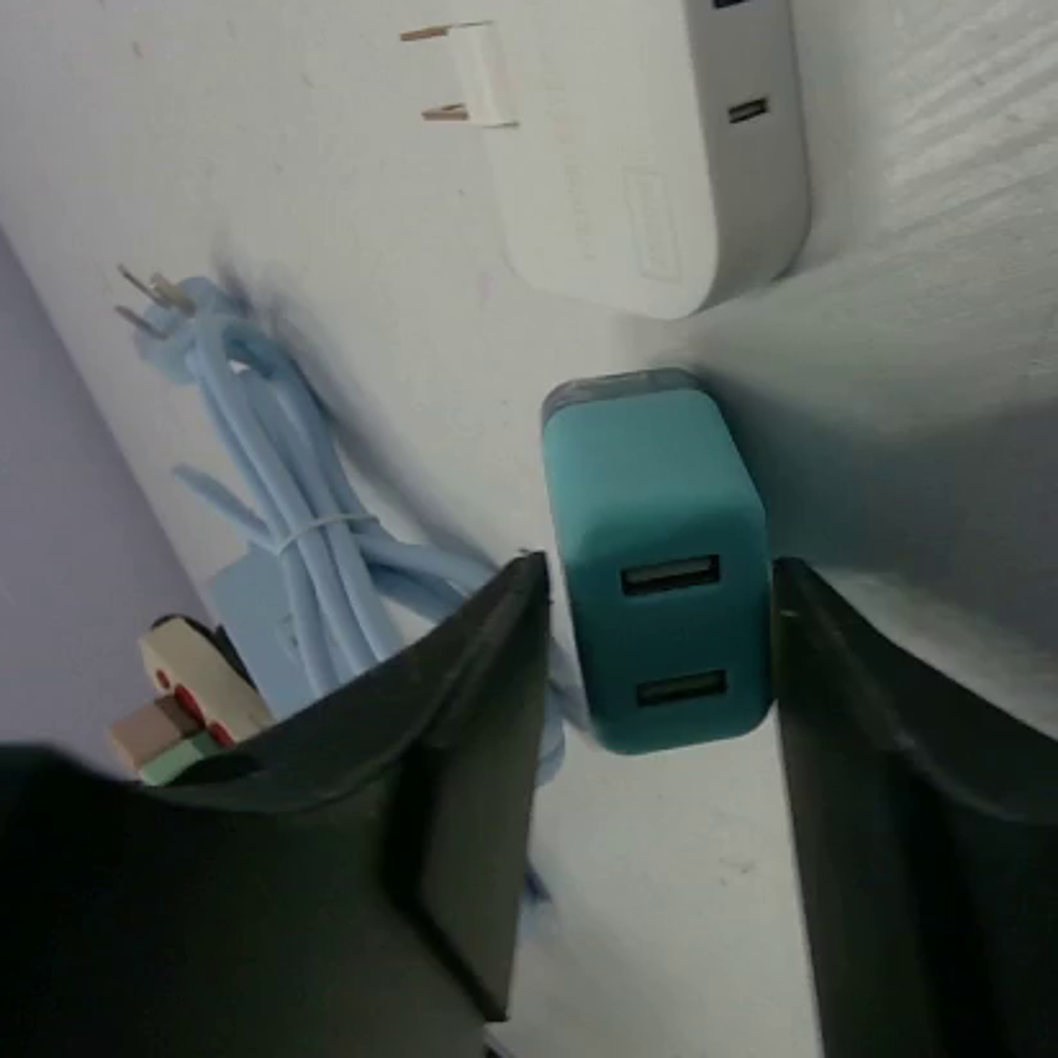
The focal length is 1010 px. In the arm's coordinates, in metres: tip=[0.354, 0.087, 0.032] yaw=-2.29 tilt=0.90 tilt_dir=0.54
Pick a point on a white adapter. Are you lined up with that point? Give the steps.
White adapter: pixel (622, 42)
Going straight down, the gripper lands at: (773, 514)
Error right in the picture ~ -0.013 m
Error up in the picture ~ 0.072 m
Picture right, in the arm's axes = (cos(yaw), sin(yaw)) = (cos(-2.29), sin(-2.29)) = (-0.659, -0.752)
Picture up, in the arm's axes = (-sin(yaw), cos(yaw)) = (0.752, -0.659)
Move = error right * picture right + error up * picture up = -0.013 * (-0.659, -0.752) + 0.072 * (0.752, -0.659) = (0.063, -0.038) m
Target = tip + move = (0.354, 0.087) + (0.063, -0.038) = (0.417, 0.049) m
Length of the move = sqrt(0.063**2 + (-0.038)**2) = 0.074 m
Lined up (within 0.02 m)? 0.074 >= 0.02, so no
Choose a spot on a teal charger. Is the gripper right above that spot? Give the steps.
Teal charger: pixel (656, 504)
Going straight down, the gripper lands at: (773, 514)
Error right in the picture ~ 0.009 m, ignoring height (the point only appears left of the landing spot because of the viewpoint)
Error up in the picture ~ 0.024 m
Picture right, in the arm's axes = (cos(yaw), sin(yaw)) = (cos(-2.29), sin(-2.29)) = (-0.659, -0.752)
Picture up, in the arm's axes = (-sin(yaw), cos(yaw)) = (0.752, -0.659)
Move = error right * picture right + error up * picture up = 0.009 * (-0.659, -0.752) + 0.024 * (0.752, -0.659) = (0.012, -0.023) m
Target = tip + move = (0.354, 0.087) + (0.012, -0.023) = (0.366, 0.064) m
Length of the move = sqrt(0.012**2 + (-0.023)**2) = 0.026 m
Lined up (within 0.02 m)? 0.026 >= 0.02, so no
